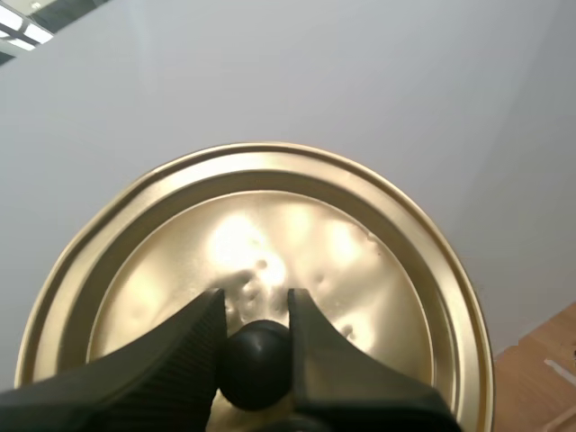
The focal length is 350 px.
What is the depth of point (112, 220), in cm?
14.4
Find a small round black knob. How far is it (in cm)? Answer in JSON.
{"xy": [255, 357], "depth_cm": 11.2}
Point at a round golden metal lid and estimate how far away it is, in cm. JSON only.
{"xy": [255, 220], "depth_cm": 15.4}
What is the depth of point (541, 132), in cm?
54.2
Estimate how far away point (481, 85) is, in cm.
49.8
